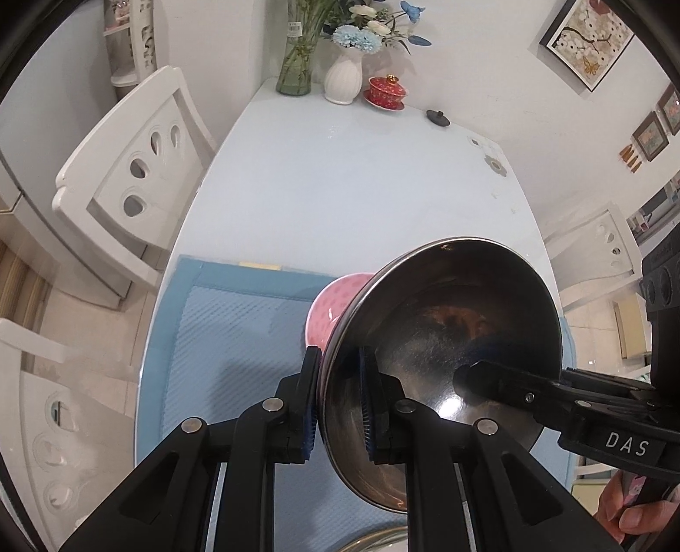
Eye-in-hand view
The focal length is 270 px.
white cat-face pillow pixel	white cat-face pillow not visible
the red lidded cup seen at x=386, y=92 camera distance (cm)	50.9
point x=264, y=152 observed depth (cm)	43.0
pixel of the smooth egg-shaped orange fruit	not found
